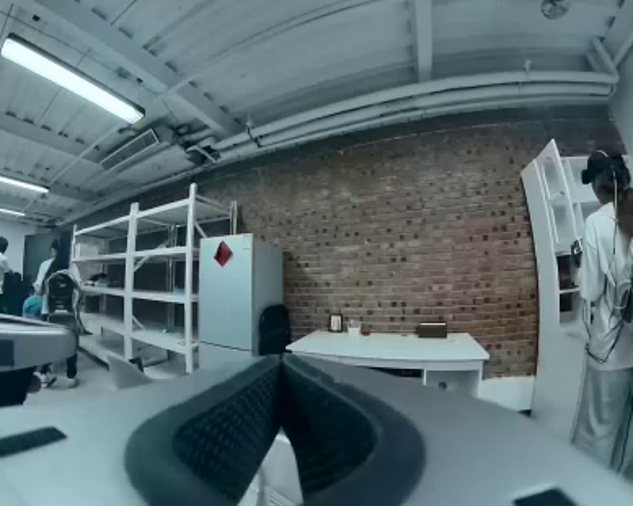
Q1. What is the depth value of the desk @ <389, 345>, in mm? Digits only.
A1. 1561

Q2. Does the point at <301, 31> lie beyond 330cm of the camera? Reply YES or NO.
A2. NO

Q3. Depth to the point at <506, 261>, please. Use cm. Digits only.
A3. 163.7

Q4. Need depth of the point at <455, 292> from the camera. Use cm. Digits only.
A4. 174.5

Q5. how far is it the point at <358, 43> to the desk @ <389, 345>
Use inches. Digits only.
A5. 84.5

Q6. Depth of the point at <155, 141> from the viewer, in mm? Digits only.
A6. 1982

